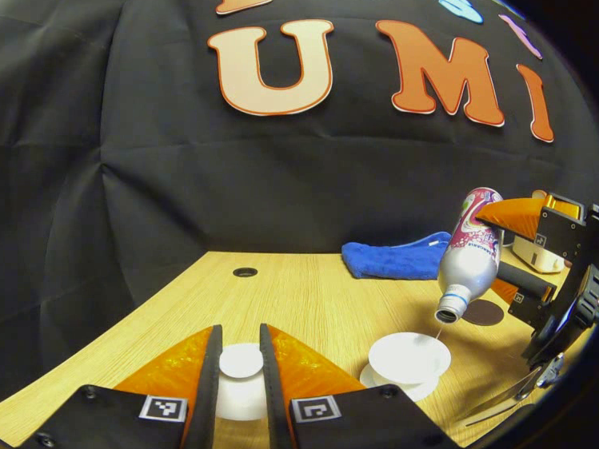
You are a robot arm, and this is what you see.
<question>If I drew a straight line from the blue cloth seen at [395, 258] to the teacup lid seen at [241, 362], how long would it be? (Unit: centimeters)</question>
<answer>approximately 54.8 centimeters</answer>
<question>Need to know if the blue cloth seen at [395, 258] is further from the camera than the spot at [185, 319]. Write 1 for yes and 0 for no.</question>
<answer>1</answer>
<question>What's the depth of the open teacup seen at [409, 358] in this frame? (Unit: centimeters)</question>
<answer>approximately 20.6 centimeters</answer>
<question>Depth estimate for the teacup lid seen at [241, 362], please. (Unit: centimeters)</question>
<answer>approximately 10.2 centimeters</answer>
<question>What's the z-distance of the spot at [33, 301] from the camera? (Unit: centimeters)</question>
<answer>approximately 27.5 centimeters</answer>
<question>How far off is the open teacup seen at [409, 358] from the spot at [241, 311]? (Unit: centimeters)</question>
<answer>approximately 29.3 centimeters</answer>
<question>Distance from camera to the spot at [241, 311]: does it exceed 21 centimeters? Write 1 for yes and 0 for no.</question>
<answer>1</answer>
